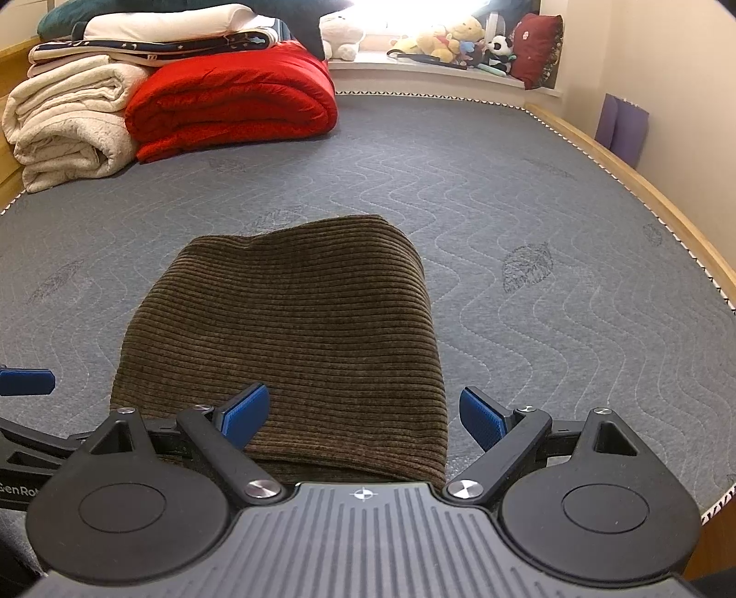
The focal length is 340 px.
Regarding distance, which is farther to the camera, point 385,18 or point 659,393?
point 385,18

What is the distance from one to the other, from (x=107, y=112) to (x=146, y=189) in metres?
0.351

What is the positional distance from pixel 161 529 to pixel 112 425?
0.162 ft

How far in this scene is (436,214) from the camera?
1.815ft

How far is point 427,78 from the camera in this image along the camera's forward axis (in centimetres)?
114.7

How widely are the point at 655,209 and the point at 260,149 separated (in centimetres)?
105.7

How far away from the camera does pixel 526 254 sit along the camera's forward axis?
49.0 centimetres

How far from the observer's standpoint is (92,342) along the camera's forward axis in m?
0.352

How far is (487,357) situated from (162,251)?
0.500m

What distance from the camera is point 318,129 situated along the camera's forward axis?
791mm

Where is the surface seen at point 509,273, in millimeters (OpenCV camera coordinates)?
(199, -54, 456)

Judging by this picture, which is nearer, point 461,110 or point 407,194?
point 407,194

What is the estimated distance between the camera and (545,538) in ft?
0.137

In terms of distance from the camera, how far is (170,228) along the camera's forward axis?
1.733 feet

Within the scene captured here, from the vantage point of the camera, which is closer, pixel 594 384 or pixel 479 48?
pixel 594 384

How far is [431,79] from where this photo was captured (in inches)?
45.20

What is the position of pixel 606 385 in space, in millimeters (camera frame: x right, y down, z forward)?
(282, 87, 329)

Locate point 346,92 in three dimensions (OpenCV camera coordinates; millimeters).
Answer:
(-82, -866, 1167)

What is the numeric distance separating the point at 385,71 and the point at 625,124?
0.957 m

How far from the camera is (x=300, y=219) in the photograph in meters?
0.537

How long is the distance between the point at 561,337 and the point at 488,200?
0.328 metres

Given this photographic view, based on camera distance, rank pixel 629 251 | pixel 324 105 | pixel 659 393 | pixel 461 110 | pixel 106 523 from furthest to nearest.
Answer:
pixel 461 110
pixel 324 105
pixel 629 251
pixel 659 393
pixel 106 523

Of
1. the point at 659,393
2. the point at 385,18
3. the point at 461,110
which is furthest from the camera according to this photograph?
the point at 385,18
